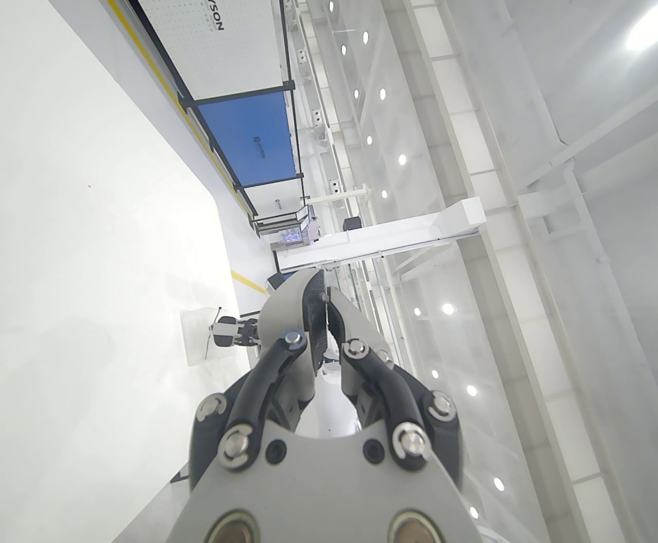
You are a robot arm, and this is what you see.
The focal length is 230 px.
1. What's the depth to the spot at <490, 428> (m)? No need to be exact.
Approximately 3.47 meters.
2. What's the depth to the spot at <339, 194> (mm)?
Approximately 4376 millimeters.
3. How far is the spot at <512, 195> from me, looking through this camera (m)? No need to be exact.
Approximately 3.22 meters.
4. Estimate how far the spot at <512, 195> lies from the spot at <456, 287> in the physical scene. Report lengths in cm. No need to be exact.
Approximately 149 centimeters.
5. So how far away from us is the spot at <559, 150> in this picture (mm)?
Approximately 2592 millimeters.
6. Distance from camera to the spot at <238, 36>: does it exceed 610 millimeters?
Yes.
